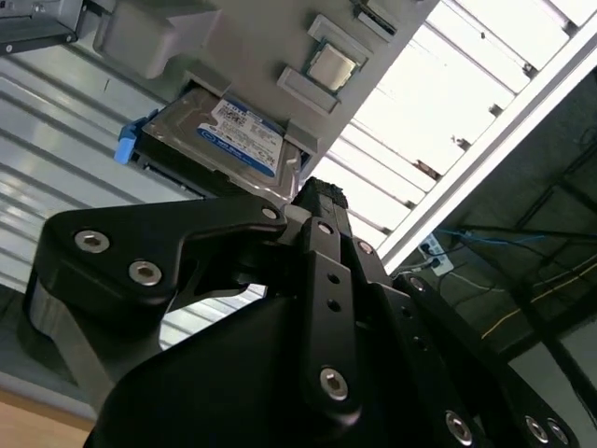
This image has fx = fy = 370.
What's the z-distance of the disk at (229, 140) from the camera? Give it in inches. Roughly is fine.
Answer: 10
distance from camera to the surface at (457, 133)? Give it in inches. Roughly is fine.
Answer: 14
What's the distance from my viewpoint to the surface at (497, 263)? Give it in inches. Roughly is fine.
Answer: 55
